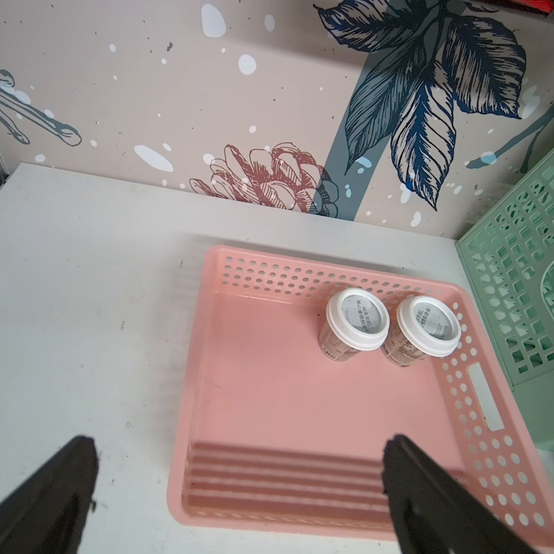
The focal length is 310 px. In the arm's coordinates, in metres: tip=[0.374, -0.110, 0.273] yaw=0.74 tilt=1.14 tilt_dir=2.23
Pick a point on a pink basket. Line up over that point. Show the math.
Pink basket: pixel (187, 432)
Where the gripper would land: (194, 504)
Error right in the picture ≈ -0.013 m
Error up in the picture ≈ 0.042 m
Picture right, in the arm's axes = (cos(yaw), sin(yaw)) = (cos(0.74), sin(0.74)) = (0.738, 0.674)
Picture up, in the arm's axes = (-sin(yaw), cos(yaw)) = (-0.674, 0.738)
Move = error right × picture right + error up × picture up = -0.013 × (0.738, 0.674) + 0.042 × (-0.674, 0.738) = (-0.038, 0.022) m
New position = tip + move = (0.374, -0.110) + (-0.038, 0.022) = (0.336, -0.088) m
Distance to move = √((-0.038)² + 0.022²) = 0.044 m
Lined up already (within 0.02 m)? 0.044 ≥ 0.02, so no
